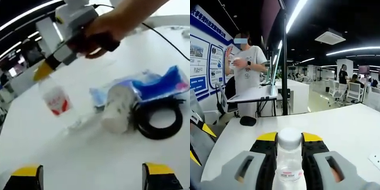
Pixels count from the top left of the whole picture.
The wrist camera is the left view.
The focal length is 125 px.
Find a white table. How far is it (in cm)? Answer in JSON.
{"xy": [88, 168], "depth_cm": 22.0}
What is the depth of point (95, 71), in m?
0.610
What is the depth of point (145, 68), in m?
0.427
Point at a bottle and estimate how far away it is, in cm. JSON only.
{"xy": [55, 98], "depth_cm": 26.2}
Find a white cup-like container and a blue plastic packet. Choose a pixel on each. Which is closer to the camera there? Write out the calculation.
White cup-like container: pixel (118, 108), depth ≈ 23.0 cm
Blue plastic packet: pixel (155, 83), depth ≈ 25.3 cm
Comparison: 23.0 < 25.3
Closer: white cup-like container
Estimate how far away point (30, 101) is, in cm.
69.6
